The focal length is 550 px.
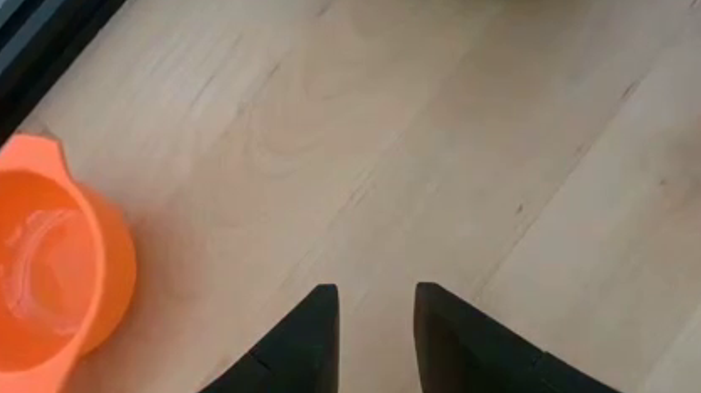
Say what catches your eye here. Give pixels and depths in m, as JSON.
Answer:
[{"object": "orange cup", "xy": [22, 277], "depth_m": 0.168}]

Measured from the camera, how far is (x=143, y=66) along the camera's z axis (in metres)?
0.19

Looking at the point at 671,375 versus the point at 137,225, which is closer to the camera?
the point at 671,375

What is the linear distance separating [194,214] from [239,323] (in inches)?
1.47

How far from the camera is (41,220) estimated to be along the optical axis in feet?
0.56

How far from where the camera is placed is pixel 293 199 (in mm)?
166

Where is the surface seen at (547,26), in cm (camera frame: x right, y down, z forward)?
(6.0, -5.2, 17.1)

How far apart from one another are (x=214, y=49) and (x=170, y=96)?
22 mm

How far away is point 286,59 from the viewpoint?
0.18m

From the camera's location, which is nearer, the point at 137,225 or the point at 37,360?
the point at 37,360

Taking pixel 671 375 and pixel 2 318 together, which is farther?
pixel 2 318

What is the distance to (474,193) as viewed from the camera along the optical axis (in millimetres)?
160

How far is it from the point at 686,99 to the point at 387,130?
85 mm

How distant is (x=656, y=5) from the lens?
16.8 cm

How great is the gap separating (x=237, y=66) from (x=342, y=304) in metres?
0.09

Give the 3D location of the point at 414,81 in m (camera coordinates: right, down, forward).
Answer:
(0.019, -0.035, 0.171)

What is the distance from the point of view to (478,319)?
0.09 meters

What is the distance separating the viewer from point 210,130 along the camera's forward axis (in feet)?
0.58
